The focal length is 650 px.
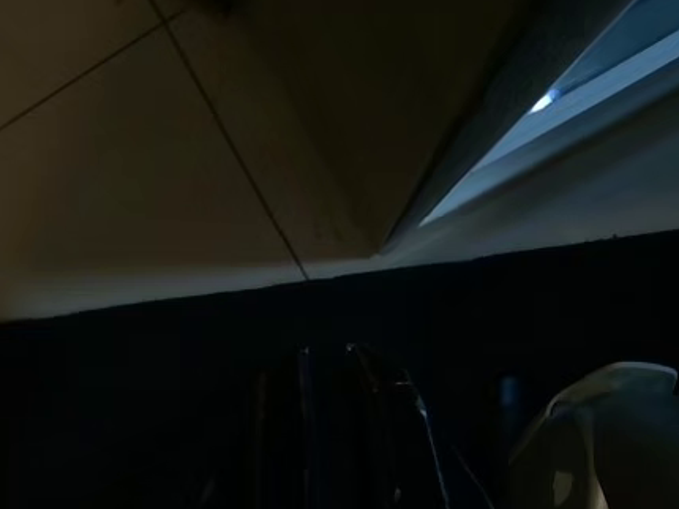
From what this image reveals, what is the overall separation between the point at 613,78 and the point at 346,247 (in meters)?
0.339

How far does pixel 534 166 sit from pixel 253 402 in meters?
0.569

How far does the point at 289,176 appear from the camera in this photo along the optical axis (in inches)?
26.20

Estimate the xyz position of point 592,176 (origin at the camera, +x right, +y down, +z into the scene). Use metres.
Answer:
(0.242, -0.074, 0.636)

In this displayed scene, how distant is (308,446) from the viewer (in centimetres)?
7.9

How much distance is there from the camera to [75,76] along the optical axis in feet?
2.322

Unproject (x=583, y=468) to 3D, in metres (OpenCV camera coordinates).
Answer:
(0.137, 0.120, 0.362)

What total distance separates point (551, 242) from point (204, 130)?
0.370 meters

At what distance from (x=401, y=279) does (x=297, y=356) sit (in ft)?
1.829

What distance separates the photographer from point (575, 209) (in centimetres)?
63.6

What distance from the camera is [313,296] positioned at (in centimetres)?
65.6

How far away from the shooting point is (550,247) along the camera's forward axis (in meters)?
0.635

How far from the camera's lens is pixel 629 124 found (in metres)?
0.632

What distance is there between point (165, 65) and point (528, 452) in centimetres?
52.7

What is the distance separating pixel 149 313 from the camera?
2.200ft

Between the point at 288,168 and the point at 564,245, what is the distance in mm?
283

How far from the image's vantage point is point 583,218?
0.635 m

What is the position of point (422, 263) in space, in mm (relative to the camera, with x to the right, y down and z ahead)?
(82, 9, 648)
